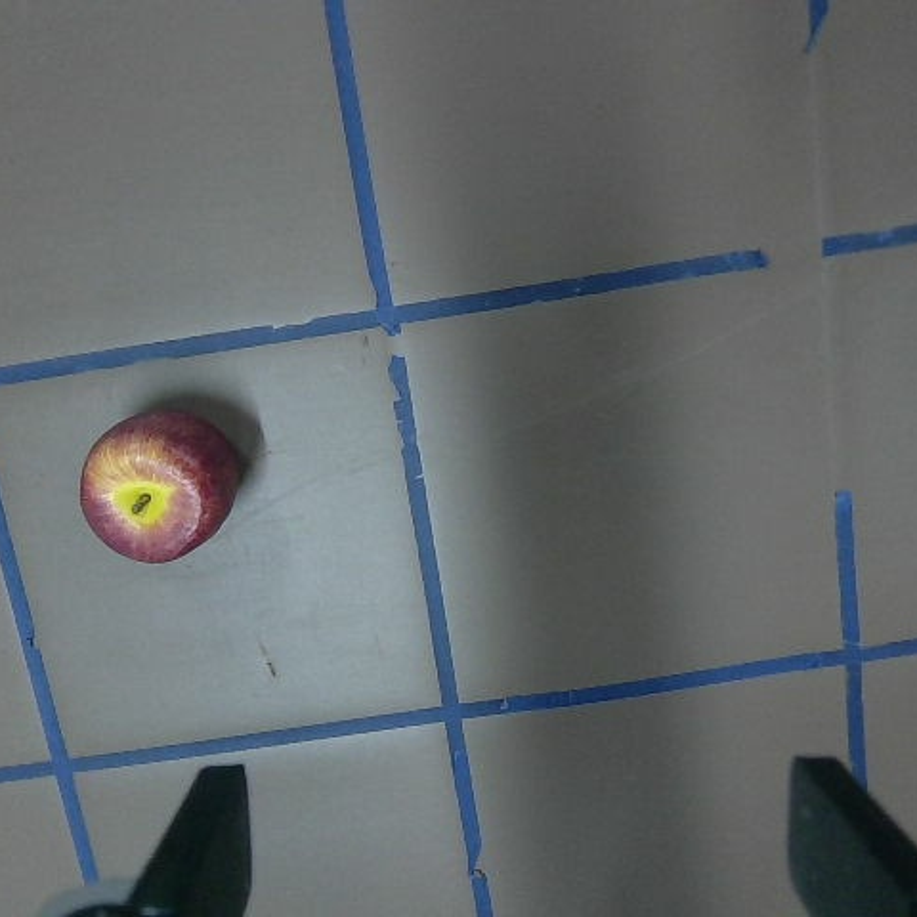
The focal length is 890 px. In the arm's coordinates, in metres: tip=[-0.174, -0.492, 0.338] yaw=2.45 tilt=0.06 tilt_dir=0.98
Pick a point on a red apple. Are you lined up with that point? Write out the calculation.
Red apple: at (159, 484)
Going straight down, the gripper lands at: (467, 461)
Gap right in the image ≈ -0.154 m
Gap up in the image ≈ 0.002 m
Image right, in the arm's axes = (cos(yaw), sin(yaw)) = (cos(2.45), sin(2.45)) = (-0.770, 0.638)
Image up, in the arm's axes = (-sin(yaw), cos(yaw)) = (-0.638, -0.770)
Move = gap right × image right + gap up × image up = -0.154 × (-0.770, 0.638) + 0.002 × (-0.638, -0.770) = (0.117, -0.100) m
Goal = tip + move = (-0.174, -0.492) + (0.117, -0.100) = (-0.057, -0.592) m
Length of the move = √(0.117² + (-0.100)²) = 0.154 m
Lined up (within 0.02 m)? 0.154 ≥ 0.02, so no
